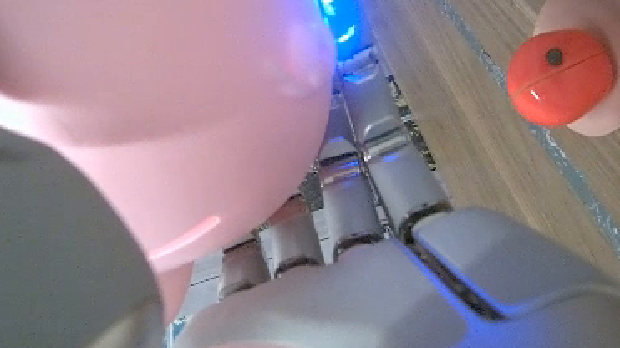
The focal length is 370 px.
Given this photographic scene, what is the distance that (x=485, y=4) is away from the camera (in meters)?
0.387

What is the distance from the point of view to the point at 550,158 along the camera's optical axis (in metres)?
0.349

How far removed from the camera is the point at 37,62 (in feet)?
0.227

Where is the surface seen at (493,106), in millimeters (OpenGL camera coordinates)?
(197, 67, -423)

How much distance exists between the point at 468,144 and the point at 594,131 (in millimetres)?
231

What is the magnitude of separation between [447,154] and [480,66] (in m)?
0.187

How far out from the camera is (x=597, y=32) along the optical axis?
10.36 inches

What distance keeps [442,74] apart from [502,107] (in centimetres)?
14.2

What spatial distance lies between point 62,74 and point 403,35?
0.642m

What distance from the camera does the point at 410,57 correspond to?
0.642 metres

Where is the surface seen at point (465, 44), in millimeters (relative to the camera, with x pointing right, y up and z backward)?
(178, 138, -449)

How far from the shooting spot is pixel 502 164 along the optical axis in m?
0.439

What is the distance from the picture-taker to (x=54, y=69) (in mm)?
70

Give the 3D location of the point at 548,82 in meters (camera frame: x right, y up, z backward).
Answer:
(0.156, 0.055, -0.260)

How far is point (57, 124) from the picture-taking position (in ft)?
0.234

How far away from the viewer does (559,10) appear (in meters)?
0.290

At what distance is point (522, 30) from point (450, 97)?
18.6 centimetres
